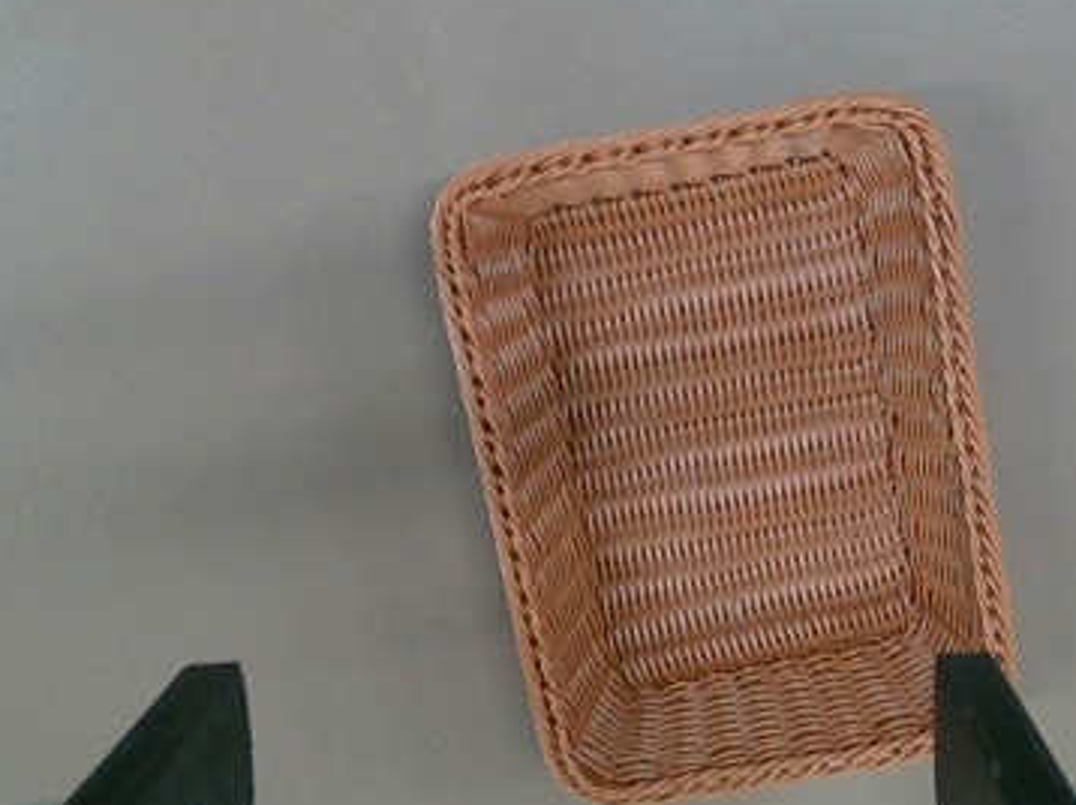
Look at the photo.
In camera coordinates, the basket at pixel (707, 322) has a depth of 0.610 m.
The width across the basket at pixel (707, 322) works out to 0.240 m.
